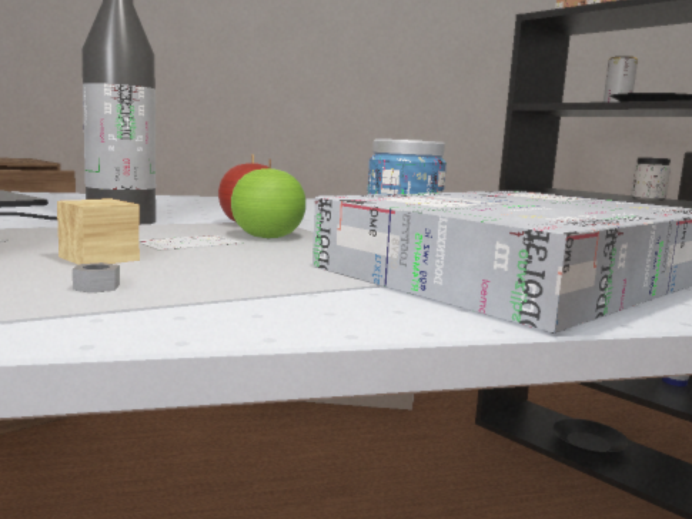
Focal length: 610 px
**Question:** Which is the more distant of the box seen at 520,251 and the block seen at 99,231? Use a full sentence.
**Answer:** Between the box seen at 520,251 and the block seen at 99,231, the object deeper in the scene is the block.

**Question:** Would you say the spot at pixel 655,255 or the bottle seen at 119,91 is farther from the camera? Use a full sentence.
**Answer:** Of the pair the spot at pixel 655,255 and the bottle seen at 119,91, the one farther out is the bottle seen at 119,91.

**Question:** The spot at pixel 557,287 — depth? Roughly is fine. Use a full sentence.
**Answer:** The z-distance from the camera to the spot at pixel 557,287 is 0.34 m.

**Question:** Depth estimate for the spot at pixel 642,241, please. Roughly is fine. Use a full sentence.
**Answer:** Measured from the camera, the spot at pixel 642,241 is 0.41 m away.

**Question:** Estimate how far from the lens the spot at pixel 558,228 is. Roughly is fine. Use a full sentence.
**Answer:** Relative to the camera, the spot at pixel 558,228 sits at a depth of 0.35 m.

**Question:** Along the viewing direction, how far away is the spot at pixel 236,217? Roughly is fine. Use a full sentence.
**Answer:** Relative to the camera, the spot at pixel 236,217 sits at a depth of 0.60 m.

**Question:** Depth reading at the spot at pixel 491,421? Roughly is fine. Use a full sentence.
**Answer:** From where the picture was taken, the spot at pixel 491,421 is about 1.70 m away.

